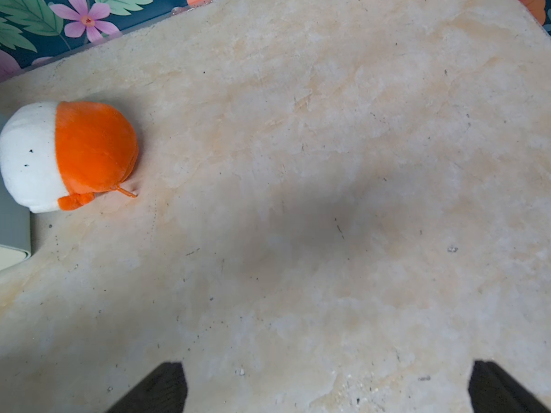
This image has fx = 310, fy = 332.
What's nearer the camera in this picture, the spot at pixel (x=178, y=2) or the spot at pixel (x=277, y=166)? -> the spot at pixel (x=277, y=166)
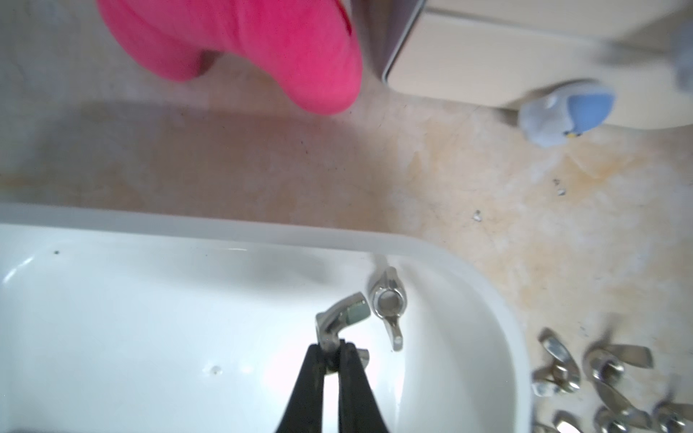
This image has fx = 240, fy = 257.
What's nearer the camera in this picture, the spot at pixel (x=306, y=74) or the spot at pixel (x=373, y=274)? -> the spot at pixel (x=306, y=74)
